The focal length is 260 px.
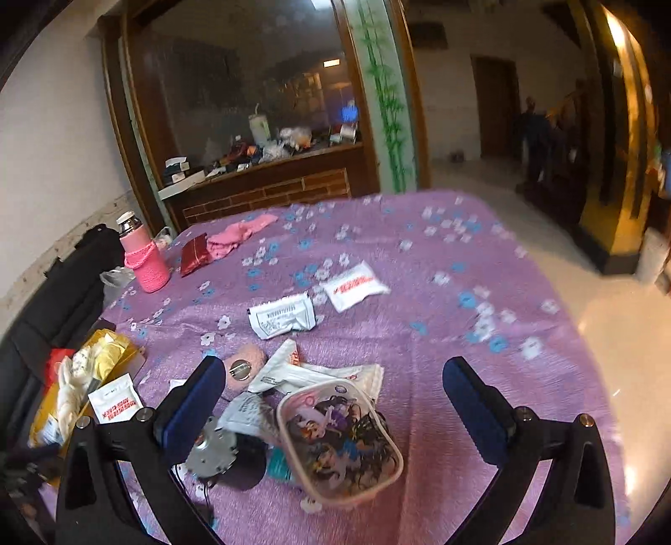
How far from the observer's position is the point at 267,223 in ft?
1.97

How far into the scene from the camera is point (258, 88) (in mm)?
1031

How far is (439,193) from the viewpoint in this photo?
59.6cm

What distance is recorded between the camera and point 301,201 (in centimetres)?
119.5

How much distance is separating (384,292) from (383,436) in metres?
0.21

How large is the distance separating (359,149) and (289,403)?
111.5cm

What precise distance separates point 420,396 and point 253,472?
164mm

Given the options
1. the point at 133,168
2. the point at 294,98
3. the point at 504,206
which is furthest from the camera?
the point at 504,206

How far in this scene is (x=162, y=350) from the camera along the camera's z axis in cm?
31.9

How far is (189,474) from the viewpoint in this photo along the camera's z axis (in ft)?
0.56

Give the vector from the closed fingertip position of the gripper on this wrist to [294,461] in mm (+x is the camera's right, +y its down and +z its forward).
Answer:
(-28, 84, 12)

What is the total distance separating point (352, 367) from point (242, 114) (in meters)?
1.43

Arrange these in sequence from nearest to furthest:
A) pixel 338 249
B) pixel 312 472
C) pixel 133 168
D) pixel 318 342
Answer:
1. pixel 312 472
2. pixel 318 342
3. pixel 338 249
4. pixel 133 168

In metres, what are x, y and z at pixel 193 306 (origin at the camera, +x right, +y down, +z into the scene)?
(-0.229, 0.040, 0.376)

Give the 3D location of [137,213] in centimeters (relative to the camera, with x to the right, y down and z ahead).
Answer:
(-145.7, -50.7, 145.4)

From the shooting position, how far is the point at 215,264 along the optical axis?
50.6 centimetres

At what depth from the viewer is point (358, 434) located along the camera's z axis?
0.16 metres

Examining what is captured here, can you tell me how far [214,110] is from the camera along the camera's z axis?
1.11 meters

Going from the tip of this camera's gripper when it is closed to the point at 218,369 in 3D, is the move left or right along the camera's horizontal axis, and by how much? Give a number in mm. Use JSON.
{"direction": "left", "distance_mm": 51}

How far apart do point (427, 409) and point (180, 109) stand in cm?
178.9

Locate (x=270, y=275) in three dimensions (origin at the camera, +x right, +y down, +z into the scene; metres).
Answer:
(-0.109, -0.011, 0.433)

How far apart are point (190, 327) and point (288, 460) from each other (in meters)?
0.28

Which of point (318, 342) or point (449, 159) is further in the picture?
point (449, 159)

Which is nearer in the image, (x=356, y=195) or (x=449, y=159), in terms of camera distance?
(x=356, y=195)

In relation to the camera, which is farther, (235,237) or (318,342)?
(235,237)

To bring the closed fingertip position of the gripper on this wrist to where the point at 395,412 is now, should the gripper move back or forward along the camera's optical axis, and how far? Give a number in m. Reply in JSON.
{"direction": "forward", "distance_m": 0.076}

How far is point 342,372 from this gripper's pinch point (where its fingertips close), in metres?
0.12
